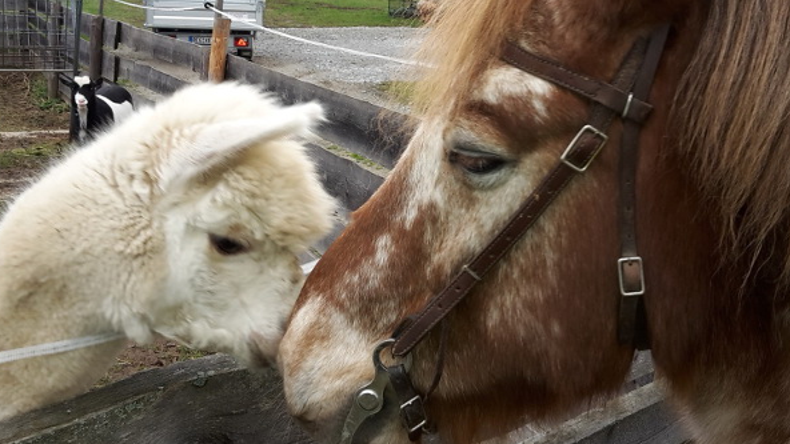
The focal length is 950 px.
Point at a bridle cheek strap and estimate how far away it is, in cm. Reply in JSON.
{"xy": [629, 210], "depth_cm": 104.6}
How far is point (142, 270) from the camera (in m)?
1.262
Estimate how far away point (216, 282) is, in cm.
128.0
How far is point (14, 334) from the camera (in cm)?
123.9
